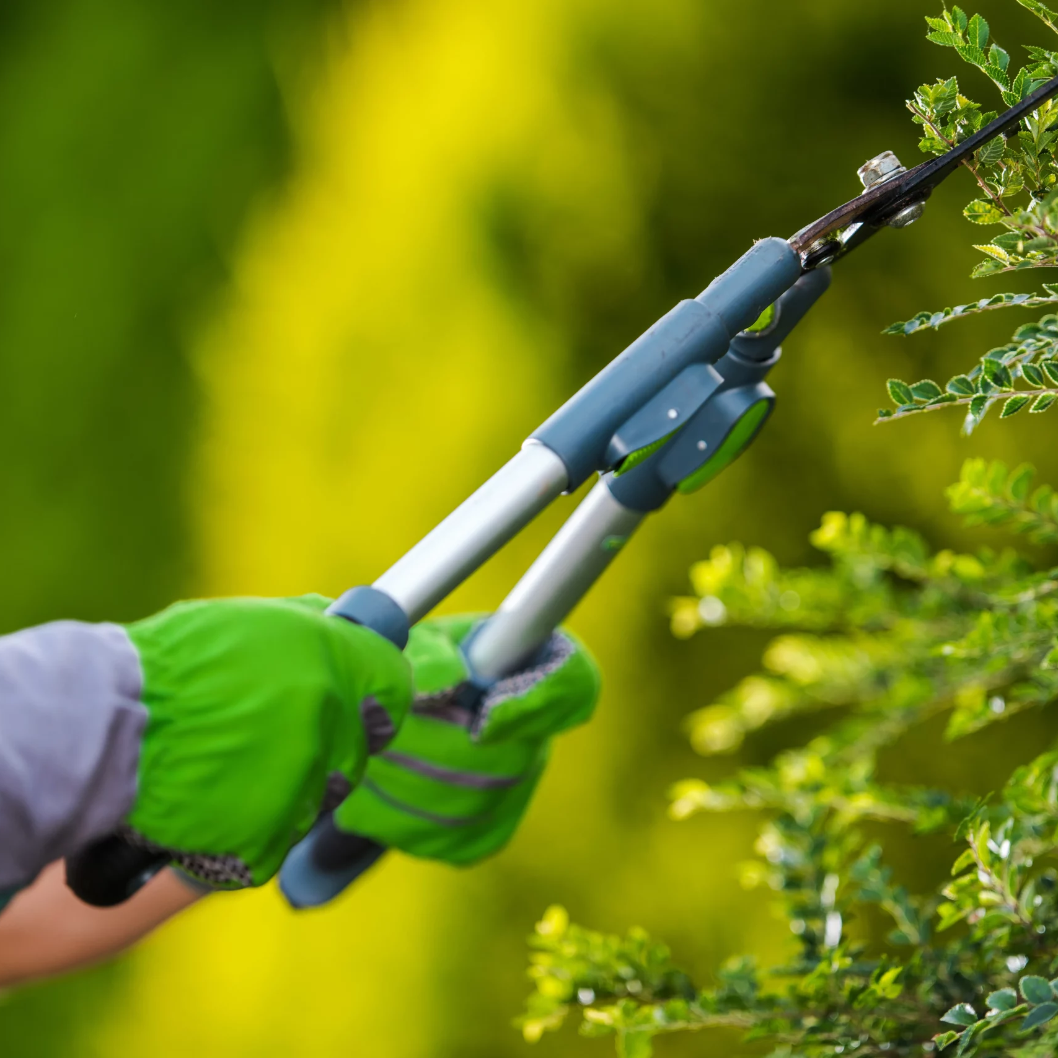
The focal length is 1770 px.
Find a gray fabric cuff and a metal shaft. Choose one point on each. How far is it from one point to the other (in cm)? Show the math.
Gray fabric cuff: at (9, 763), depth ≈ 59.6 cm
Metal shaft: at (553, 584), depth ≈ 77.3 cm
Gap across the image ≈ 19.0 cm
Depth gap = 77.3 - 59.6 = 17.7 cm
Straight-line distance = √(gap across the image² + depth gap²) = √(19.0² + 17.7²) = 26.0 cm
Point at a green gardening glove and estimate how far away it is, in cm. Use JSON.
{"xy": [134, 744], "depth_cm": 63.3}
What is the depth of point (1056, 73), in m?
0.607
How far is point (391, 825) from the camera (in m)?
0.843
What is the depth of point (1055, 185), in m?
0.605
